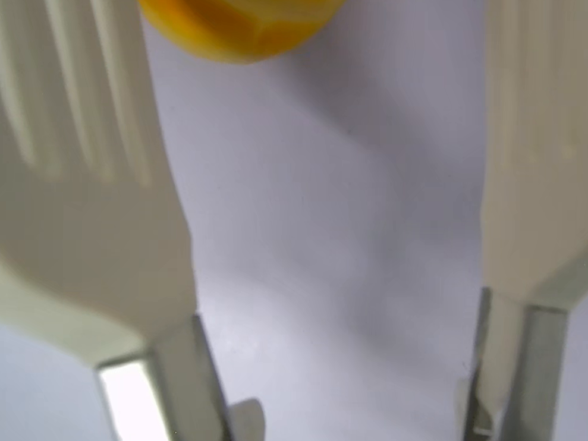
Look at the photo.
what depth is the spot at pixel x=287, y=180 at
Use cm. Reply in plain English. The spot at pixel x=287, y=180 appears at a camera distance of 13.2 centimeters.
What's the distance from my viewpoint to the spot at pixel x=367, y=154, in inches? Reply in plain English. From where the picture was taken, the spot at pixel x=367, y=154 is about 5.2 inches away.
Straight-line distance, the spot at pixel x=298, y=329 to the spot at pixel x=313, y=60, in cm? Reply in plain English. The spot at pixel x=298, y=329 and the spot at pixel x=313, y=60 sit about 8.5 centimeters from each other.
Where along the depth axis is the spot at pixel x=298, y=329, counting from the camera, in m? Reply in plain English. The spot at pixel x=298, y=329 appears at a camera distance of 0.145 meters.
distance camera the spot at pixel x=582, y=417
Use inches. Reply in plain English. The depth of the spot at pixel x=582, y=417 is 6.4 inches.
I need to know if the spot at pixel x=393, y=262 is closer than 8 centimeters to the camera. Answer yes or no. No.
